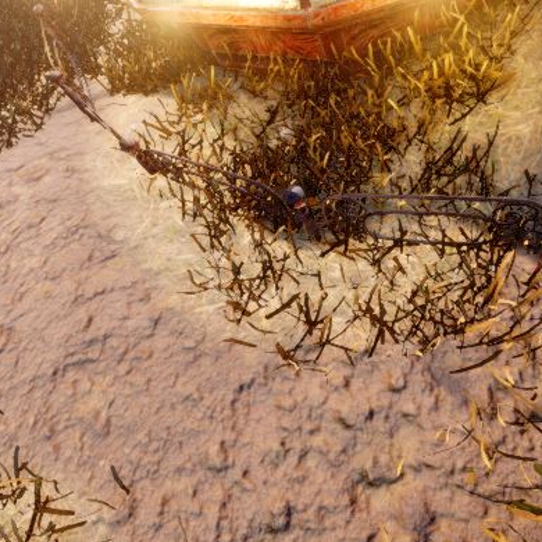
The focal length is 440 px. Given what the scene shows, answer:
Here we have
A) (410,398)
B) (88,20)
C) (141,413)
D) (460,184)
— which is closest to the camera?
(410,398)

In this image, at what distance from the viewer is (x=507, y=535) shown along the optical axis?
93.5 inches

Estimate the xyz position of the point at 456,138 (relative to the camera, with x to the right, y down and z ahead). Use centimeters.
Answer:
(158, -113, 357)

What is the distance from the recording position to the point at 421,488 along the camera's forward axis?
255cm

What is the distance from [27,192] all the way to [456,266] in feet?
14.7

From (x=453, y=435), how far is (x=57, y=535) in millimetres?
2464

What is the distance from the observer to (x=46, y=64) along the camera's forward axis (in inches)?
306

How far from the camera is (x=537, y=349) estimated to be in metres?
2.63

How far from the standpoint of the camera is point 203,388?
3184 millimetres

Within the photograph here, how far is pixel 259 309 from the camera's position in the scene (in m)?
3.39

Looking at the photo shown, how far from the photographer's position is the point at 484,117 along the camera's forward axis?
3.77 meters

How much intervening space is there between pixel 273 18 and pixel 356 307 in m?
2.73

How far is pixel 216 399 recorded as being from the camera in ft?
10.2

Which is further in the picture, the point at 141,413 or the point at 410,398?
the point at 141,413

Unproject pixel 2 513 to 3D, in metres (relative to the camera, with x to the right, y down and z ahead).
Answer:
(-1.65, 1.51, 3.07)

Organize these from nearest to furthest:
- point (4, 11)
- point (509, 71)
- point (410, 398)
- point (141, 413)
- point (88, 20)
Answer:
point (410, 398)
point (141, 413)
point (509, 71)
point (88, 20)
point (4, 11)

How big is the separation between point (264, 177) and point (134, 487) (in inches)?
108

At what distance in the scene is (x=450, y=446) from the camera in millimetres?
2641

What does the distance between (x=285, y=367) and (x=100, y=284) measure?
1756 mm

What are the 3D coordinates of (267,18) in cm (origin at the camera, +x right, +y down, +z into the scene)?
(-1, -231, 403)

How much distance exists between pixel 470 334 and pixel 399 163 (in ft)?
6.03

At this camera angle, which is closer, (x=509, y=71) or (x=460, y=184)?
(x=460, y=184)

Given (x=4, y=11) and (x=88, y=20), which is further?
(x=4, y=11)
